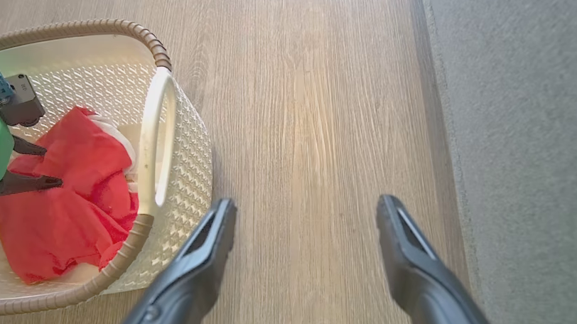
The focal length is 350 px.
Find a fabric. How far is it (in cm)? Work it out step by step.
Location: (64, 226)
Edges: (7, 257), (128, 152)
Apparent span = √((128 - 7)² + (257 - 152)²) = 160 px
Physical span ≈ 16.1 cm
Distance from the camera = focal length × physical span / apparent span = 350 × 16.1 / 160 = 35.2 cm
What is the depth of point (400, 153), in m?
0.39
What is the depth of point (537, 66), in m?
0.13
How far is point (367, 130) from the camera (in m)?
0.40
